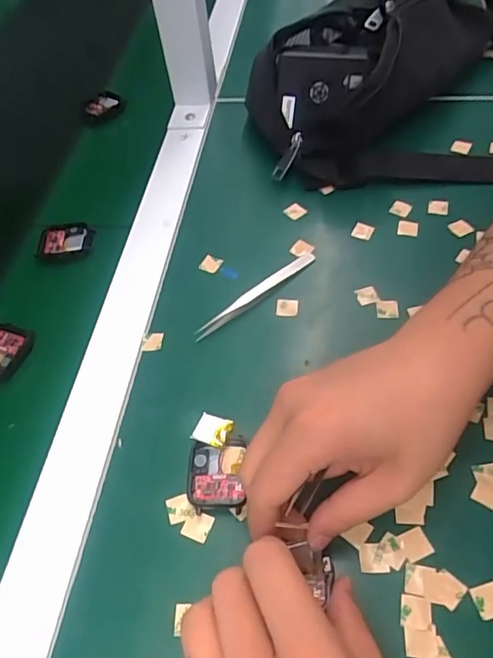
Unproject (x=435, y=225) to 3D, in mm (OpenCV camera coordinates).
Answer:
(155, -84, 429)

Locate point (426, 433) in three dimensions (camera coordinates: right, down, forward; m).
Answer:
(0.085, 0.050, 0.243)

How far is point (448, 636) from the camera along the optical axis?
0.252m

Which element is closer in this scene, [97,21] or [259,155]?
[259,155]

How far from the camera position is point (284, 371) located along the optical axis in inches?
14.02

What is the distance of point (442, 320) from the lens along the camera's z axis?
27.5 centimetres

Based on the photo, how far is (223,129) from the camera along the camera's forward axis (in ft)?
1.777

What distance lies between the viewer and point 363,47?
469 millimetres

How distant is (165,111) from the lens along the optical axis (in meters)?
0.584

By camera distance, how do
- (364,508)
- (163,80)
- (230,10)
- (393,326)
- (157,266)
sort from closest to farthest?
(364,508) < (393,326) < (163,80) < (157,266) < (230,10)

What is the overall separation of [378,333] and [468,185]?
180 millimetres

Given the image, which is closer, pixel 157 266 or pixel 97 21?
pixel 157 266

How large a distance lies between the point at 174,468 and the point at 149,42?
1.413ft

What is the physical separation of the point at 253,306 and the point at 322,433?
0.563 ft

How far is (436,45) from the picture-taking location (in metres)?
0.500

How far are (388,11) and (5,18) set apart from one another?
1.073 m

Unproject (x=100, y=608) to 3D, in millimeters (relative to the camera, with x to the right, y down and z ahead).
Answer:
(-78, 151, 275)

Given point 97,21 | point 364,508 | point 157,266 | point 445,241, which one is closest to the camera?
point 364,508

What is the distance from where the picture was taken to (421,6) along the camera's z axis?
49.0 centimetres

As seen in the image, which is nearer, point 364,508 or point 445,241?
point 364,508

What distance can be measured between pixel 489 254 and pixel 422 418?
4.98 inches

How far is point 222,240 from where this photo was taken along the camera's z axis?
1.415 ft

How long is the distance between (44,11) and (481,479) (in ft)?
4.599
